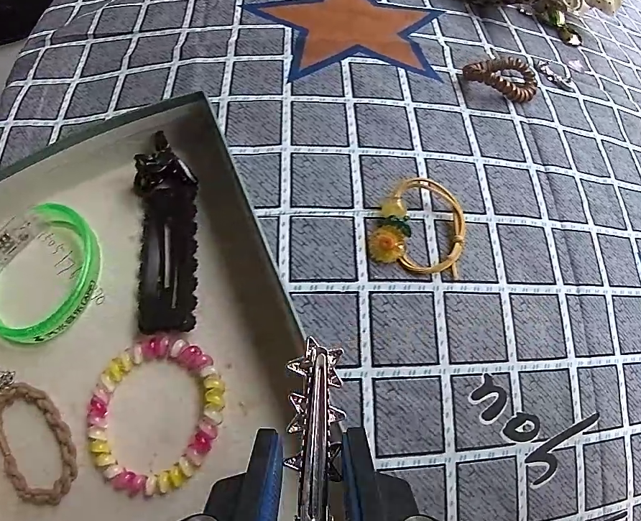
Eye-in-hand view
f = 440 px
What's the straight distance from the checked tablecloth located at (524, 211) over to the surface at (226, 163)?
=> 17.6 centimeters
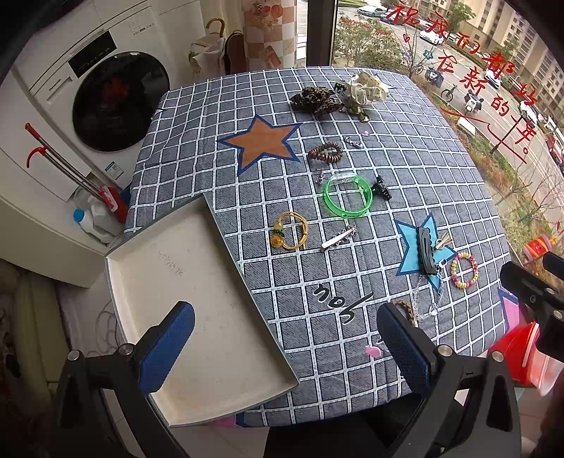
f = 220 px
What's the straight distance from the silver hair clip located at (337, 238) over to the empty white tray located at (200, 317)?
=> 22.3 centimeters
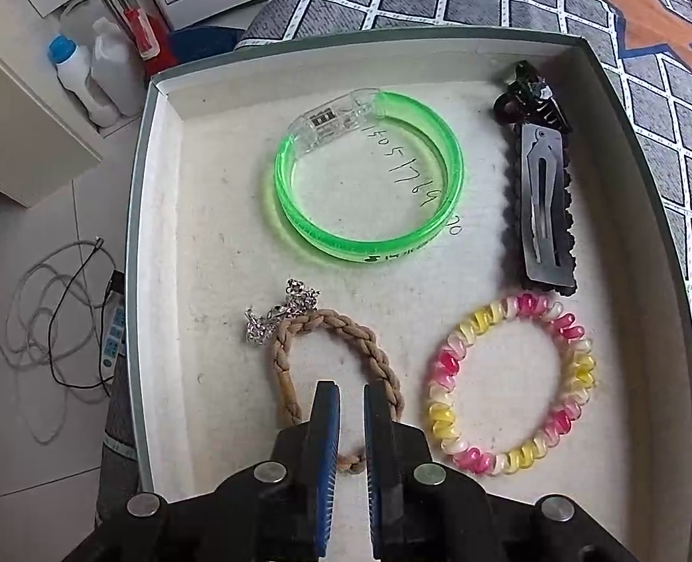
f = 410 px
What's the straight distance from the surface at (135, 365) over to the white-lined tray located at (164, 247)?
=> 5.6 centimeters
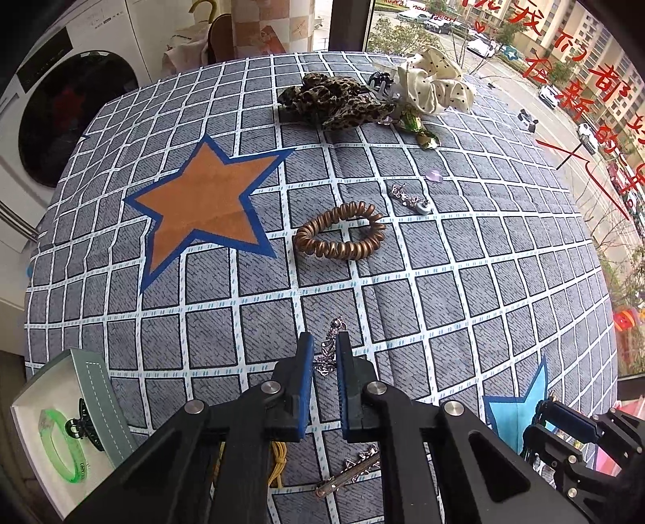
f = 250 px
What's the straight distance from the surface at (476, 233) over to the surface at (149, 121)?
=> 39.7 centimeters
